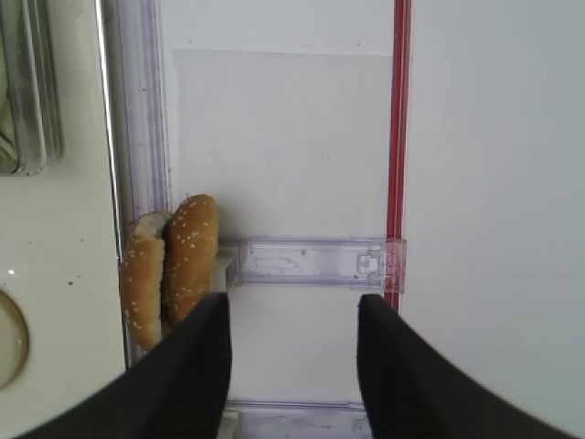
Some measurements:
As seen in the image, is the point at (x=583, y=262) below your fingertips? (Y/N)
N.

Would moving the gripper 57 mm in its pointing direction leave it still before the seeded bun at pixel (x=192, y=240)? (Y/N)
Y

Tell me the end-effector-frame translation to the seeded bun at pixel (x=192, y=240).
The fingertips will meet the seeded bun at pixel (x=192, y=240) after a gripper-frame move of 0.054 m left, 0.031 m down and 0.118 m forward.

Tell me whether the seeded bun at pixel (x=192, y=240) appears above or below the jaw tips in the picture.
In the picture, the seeded bun at pixel (x=192, y=240) is above the jaw tips.

